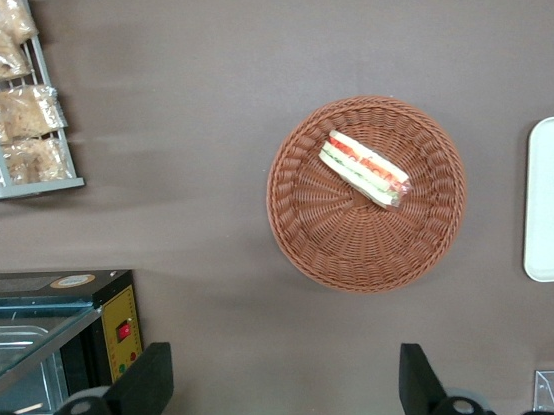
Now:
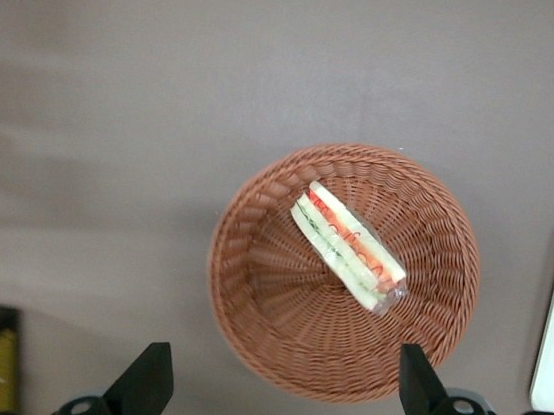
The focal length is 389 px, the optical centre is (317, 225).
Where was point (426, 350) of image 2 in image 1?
[436, 241]
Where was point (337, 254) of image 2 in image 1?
[358, 175]
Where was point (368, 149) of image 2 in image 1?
[367, 98]
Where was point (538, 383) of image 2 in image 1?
[528, 257]
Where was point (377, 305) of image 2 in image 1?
[392, 200]
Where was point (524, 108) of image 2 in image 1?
[478, 47]
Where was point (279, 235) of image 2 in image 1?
[313, 177]
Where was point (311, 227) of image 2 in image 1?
[336, 162]
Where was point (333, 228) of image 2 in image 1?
[352, 158]
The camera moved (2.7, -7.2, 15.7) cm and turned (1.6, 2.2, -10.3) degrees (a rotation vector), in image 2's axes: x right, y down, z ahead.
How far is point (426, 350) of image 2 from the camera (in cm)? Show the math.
In image 1: (436, 241)
Lens distortion: small
With the camera's turn undone = (436, 241) rotated by (-1.6, -2.2, 10.3) degrees = (414, 271)
Shift in y = 271 - 350 = -79 px
Pixels from centre = 271 - 225 = 46 px
Depth = (focal length * move down - pixels from centre * move ahead) / shift = (389 * (-7.2) - 46 * 15.7) / (-79) = (-2800.8 - 722.2) / (-79) = -3523 / (-79) = 44.6 cm
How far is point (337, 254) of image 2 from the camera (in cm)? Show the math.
In image 1: (358, 175)
Lens distortion: small
With the camera's turn undone = (358, 175) rotated by (-1.6, -2.2, 10.3) degrees = (350, 193)
Shift in y = 193 - 254 = -61 px
Pixels from centre = 193 - 225 = -32 px
Depth = (focal length * move down - pixels from centre * move ahead) / shift = (389 * (-7.2) - (-32) * 15.7) / (-61) = (-2800.8 - (-502.4)) / (-61) = -2298.4 / (-61) = 37.7 cm
